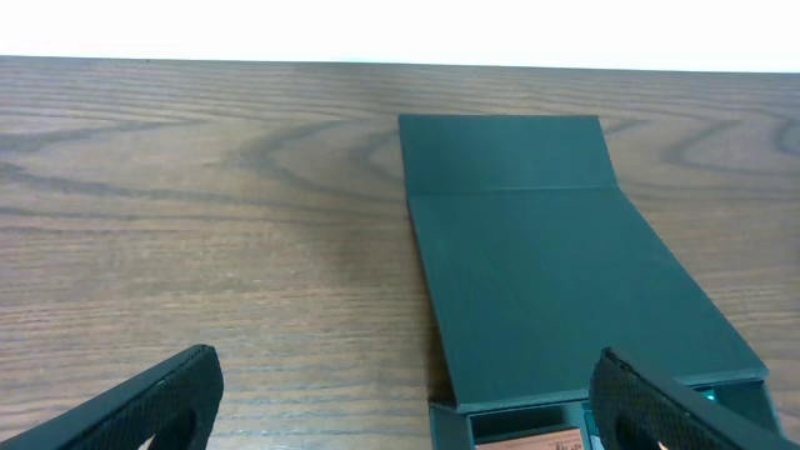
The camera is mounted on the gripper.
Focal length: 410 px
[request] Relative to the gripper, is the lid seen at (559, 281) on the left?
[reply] no
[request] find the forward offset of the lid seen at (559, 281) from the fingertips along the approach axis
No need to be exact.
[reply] approx. 0.17 metres
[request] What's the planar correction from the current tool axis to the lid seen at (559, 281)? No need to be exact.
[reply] right by 0.11 metres; down by 0.09 metres
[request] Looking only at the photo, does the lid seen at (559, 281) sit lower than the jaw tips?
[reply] no
